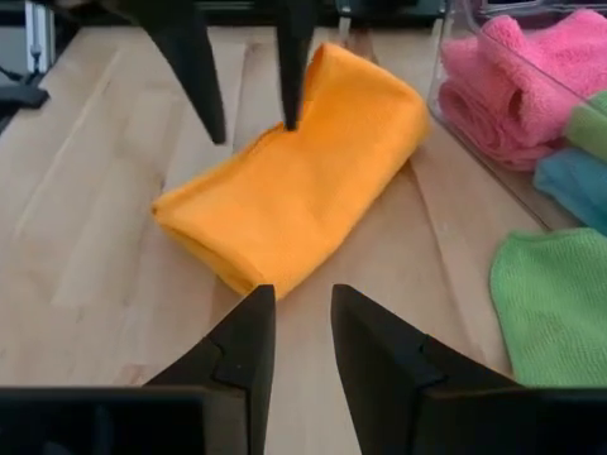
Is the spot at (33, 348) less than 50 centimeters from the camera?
yes

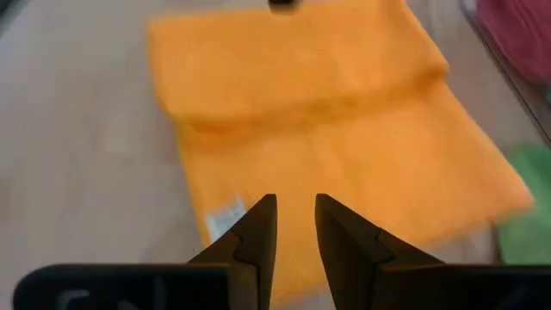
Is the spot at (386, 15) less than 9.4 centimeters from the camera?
no

